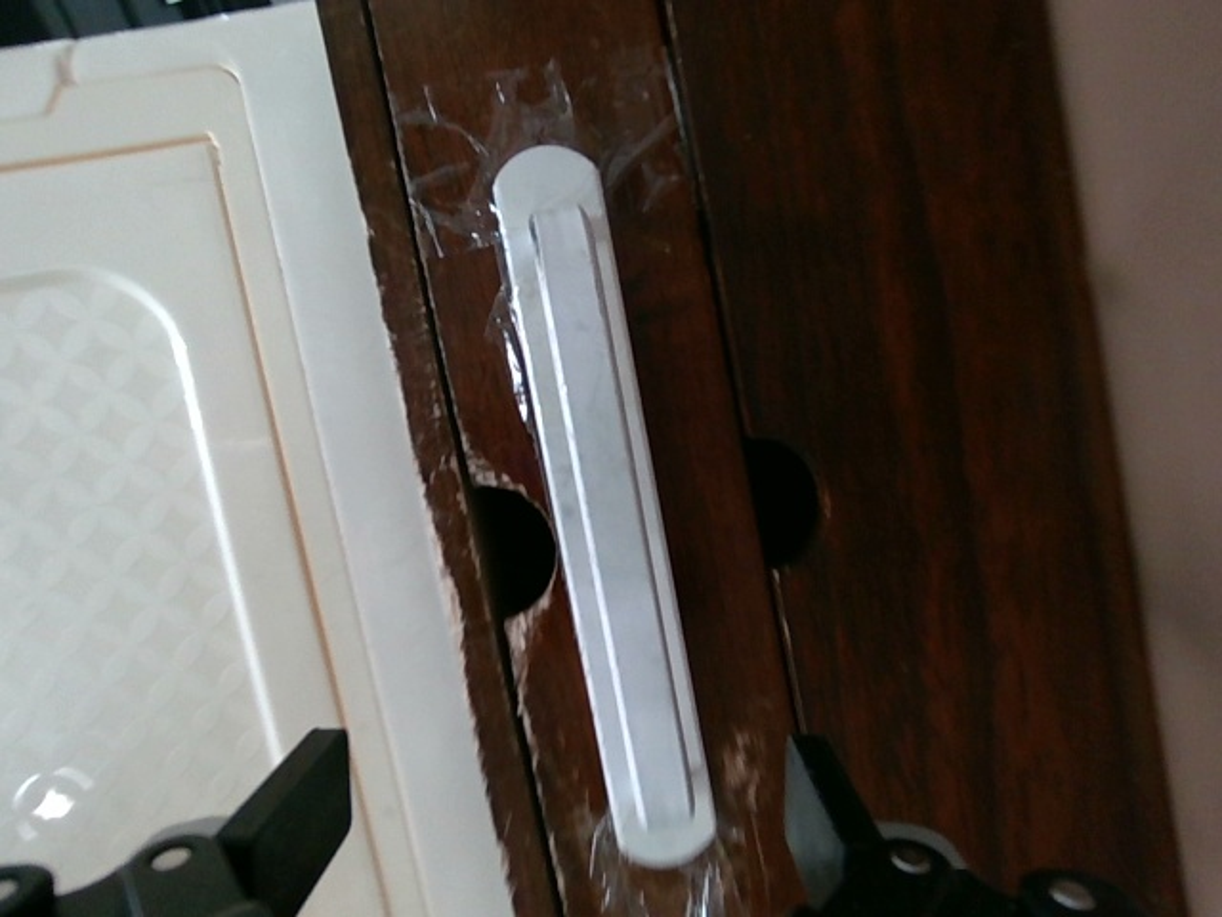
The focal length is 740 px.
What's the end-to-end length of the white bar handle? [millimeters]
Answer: close to 213 mm
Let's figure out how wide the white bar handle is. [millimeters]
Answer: 29 mm or so.
